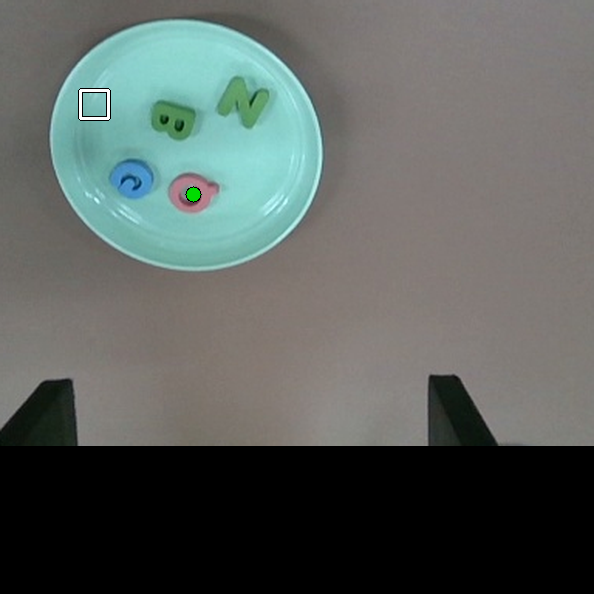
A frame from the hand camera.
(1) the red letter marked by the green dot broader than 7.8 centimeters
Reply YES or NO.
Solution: NO.
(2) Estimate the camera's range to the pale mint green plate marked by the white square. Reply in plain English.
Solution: About 44.1 centimeters.
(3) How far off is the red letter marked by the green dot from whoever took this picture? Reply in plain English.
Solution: That's 47.3 centimeters.
